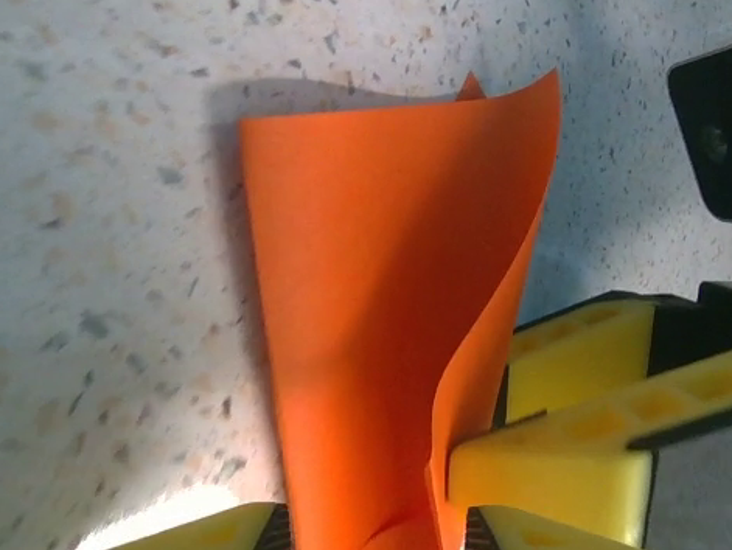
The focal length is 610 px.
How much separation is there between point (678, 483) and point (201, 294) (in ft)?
0.281

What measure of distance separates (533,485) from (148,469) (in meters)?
0.068

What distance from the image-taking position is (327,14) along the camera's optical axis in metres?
0.120

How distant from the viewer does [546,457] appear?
0.347 ft

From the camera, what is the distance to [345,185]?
4.75 inches

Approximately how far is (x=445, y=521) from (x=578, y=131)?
0.137 meters

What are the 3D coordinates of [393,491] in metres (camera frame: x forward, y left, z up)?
(0.138, -0.007, -0.051)

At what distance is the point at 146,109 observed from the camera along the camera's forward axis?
9.5 centimetres

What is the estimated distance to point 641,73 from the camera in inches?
9.16

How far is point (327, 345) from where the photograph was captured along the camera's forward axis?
0.396 feet

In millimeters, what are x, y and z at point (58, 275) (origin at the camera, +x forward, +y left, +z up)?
(87, 45, 0)

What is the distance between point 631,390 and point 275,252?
0.074m

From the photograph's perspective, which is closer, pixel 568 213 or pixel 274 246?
pixel 274 246

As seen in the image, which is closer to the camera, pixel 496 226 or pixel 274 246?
pixel 274 246

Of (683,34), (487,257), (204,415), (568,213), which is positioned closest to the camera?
(204,415)

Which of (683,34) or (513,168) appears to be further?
(683,34)

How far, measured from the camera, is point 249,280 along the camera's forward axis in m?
0.112

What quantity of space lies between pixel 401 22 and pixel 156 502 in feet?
0.357

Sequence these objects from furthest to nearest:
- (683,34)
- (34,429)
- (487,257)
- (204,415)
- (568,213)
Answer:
(683,34), (568,213), (487,257), (204,415), (34,429)

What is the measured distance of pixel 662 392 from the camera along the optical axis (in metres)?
0.112

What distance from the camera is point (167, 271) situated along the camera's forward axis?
0.327 ft

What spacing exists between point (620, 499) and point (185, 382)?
0.076 meters

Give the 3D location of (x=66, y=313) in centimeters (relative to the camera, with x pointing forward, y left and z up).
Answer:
(8.9, 4.4, -0.6)
